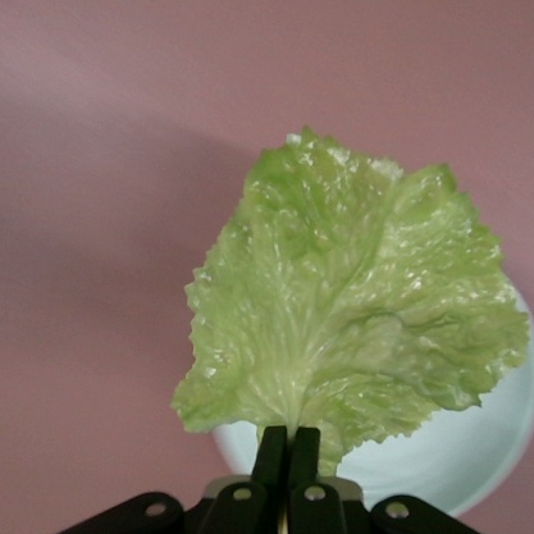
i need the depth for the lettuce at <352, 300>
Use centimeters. 16 centimeters
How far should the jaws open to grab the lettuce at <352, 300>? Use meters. 0.11 meters
